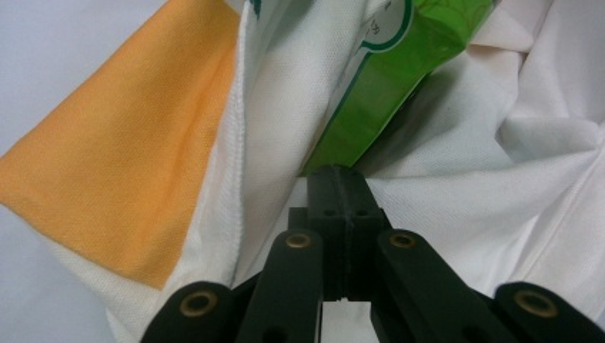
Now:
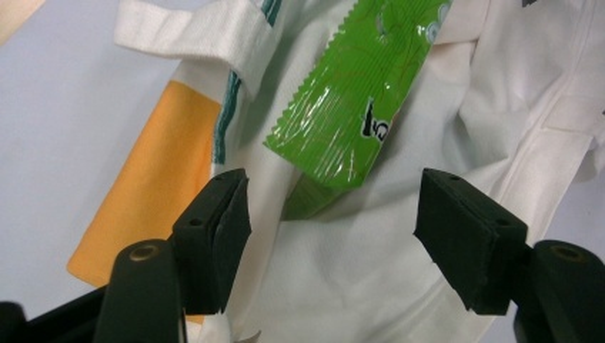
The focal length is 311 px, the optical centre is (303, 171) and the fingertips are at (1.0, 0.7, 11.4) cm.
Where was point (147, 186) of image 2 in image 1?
[133, 90]
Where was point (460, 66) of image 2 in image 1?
[508, 73]
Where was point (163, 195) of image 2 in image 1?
[151, 108]
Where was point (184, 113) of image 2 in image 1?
[202, 17]
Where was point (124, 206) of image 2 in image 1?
[94, 108]
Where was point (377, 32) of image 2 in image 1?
out of view
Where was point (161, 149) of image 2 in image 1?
[164, 49]
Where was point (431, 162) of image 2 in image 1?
[492, 148]
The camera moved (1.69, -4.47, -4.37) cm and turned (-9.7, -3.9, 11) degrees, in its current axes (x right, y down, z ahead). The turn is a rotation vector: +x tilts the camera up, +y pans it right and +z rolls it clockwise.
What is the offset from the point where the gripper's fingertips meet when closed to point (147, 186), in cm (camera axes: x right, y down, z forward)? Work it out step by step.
Same point in image 1: (133, 90)
Lens distortion: small
Corrected for the turn = (133, 90) rotated by (9.7, 3.9, -11) degrees = (134, 69)
Shift in y = 69 - 186 = -117 px
Pixels from centre = 69 - 171 = -102 px
Depth = (focal length × move down - pixels from centre × move ahead) / shift = (311 × (-4.47) - (-102) × (-4.37)) / (-117) = (-1390.17 - 445.74) / (-117) = -1835.91 / (-117) = 15.7 cm
Right of the camera = (x - centre x) × depth / focal length = (147 - 303) × 15.7 / 311 = -7.9 cm
Down from the camera = (y - centre y) × depth / focal length = (186 - 171) × 15.7 / 311 = 0.8 cm
Offset = (right, down, depth) - fingertips = (-7.9, 0.8, 15.7) - (1.0, 0.7, 11.4) = (-8.9, 0.1, 4.3) cm
If I closed now, would that point be between the fingertips? no
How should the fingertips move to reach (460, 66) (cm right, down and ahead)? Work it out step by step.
Same point in image 1: (508, 73)
Lens distortion: small
Corrected for the turn = (508, 73) rotated by (9.7, 3.9, -11) degrees = (528, -42)
Shift in y = -42 - 66 = -108 px
Pixels from centre = -42 - 171 = -213 px
Depth = (focal length × move down - pixels from centre × move ahead) / shift = (311 × (-4.47) - (-213) × (-4.37)) / (-108) = (-1390.17 - 930.81) / (-108) = -2320.98 / (-108) = 21.5 cm
Right of the camera ≈ 11.0 cm
Down from the camera ≈ -7.3 cm
Offset = (right, down, depth) - fingertips = (11.0, -7.3, 21.5) - (1.0, 0.7, 11.4) = (10.0, -8.0, 10.1) cm
If I closed now, would that point be between the fingertips? no
